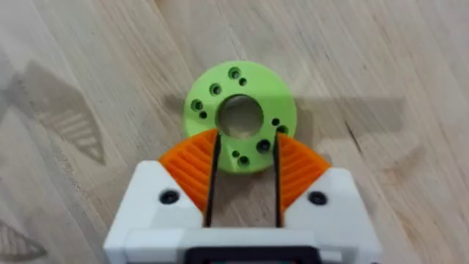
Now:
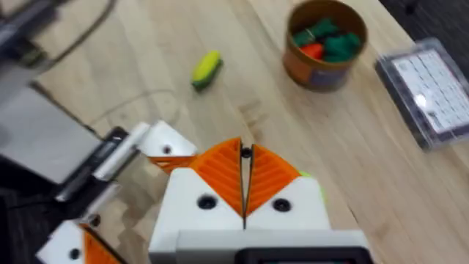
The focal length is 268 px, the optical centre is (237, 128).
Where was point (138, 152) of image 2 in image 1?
out of view
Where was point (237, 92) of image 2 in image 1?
out of view
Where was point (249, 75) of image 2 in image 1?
out of view
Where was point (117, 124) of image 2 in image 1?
out of view
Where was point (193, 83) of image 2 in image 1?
out of view
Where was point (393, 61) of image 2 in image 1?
out of view
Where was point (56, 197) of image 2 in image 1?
out of view
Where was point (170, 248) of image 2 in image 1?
on the gripper
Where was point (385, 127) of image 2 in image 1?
out of view
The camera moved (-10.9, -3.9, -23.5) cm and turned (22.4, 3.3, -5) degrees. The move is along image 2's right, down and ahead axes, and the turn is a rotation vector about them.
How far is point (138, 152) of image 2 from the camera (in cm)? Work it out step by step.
In image 1: out of view, so can't triangulate
Depth ≈ 30.0 cm
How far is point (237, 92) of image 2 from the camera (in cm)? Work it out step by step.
In image 1: out of view, so can't triangulate
Depth ≈ 51.9 cm
